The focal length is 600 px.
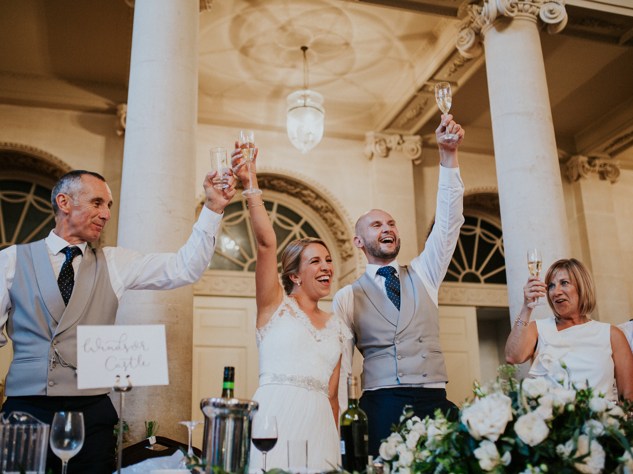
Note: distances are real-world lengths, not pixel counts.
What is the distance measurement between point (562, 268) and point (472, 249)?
6253 mm

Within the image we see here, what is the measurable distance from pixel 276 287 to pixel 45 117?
20.8 ft

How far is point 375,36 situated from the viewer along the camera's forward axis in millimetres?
7450

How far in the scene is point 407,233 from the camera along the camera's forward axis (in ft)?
28.0

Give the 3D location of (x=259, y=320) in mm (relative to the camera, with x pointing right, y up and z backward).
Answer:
(-270, -398, -2836)

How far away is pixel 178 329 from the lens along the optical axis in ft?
12.7

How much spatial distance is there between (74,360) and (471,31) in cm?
490

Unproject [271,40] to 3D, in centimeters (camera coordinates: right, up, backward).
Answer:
(-56, 247, -744)

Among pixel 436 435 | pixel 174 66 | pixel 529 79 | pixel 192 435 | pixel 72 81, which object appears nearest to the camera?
pixel 436 435

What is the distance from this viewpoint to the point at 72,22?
6.89m

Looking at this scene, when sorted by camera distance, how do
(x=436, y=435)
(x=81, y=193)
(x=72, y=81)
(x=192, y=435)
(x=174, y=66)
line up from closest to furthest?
(x=436, y=435)
(x=81, y=193)
(x=174, y=66)
(x=192, y=435)
(x=72, y=81)

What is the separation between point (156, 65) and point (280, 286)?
2194 mm

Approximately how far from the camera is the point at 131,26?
683 centimetres

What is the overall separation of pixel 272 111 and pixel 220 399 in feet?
24.8

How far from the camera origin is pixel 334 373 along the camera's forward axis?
2915mm

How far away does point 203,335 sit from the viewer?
803cm

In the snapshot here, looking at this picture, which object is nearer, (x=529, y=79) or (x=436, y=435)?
(x=436, y=435)

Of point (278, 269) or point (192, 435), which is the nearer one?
point (192, 435)

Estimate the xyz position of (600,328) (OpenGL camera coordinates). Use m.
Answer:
(1.53, -0.49, -3.22)

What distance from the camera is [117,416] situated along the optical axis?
2493 mm

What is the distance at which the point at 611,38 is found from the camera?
6.57 m

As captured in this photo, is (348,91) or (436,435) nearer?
(436,435)

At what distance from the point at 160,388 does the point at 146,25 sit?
2.59 metres
